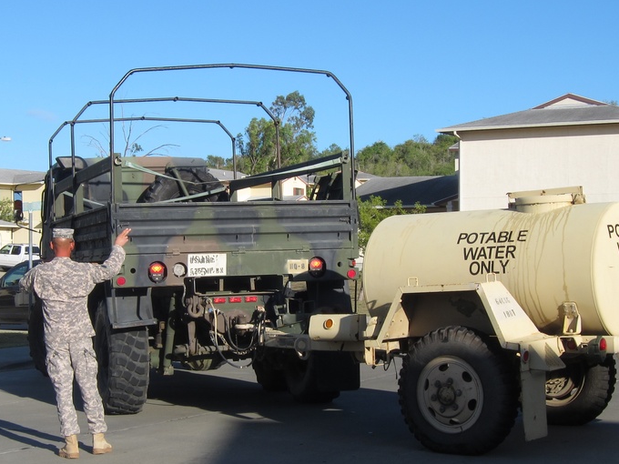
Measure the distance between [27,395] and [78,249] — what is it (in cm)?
228

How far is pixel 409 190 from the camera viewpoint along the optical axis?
5629cm

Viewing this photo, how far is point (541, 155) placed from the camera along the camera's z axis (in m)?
42.3

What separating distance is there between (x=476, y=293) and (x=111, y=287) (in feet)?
11.3

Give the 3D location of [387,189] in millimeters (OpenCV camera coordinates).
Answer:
(4682, -2545, 59008)

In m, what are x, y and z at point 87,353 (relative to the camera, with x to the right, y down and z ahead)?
(-1.81, 0.99, 7.85)

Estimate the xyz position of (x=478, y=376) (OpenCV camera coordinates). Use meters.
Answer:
(1.25, 1.07, 7.23)

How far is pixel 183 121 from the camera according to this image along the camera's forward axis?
38.8 ft

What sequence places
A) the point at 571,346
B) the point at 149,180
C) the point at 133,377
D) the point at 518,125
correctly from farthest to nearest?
the point at 518,125 → the point at 149,180 → the point at 133,377 → the point at 571,346

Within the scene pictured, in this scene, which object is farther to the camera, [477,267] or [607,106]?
[607,106]

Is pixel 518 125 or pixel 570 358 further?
pixel 518 125

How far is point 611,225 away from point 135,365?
4500mm

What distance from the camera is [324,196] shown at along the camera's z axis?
10272 millimetres

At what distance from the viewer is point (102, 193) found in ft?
37.0

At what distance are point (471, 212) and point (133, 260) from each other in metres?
3.07

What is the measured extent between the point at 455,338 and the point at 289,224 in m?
2.56

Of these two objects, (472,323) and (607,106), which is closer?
(472,323)

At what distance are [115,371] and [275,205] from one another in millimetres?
2198

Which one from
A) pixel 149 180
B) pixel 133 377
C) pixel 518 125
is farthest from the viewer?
pixel 518 125

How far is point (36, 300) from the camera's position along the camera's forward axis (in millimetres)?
10729

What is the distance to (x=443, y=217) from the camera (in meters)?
8.16

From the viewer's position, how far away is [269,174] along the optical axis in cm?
1016

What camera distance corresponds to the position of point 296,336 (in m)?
8.66
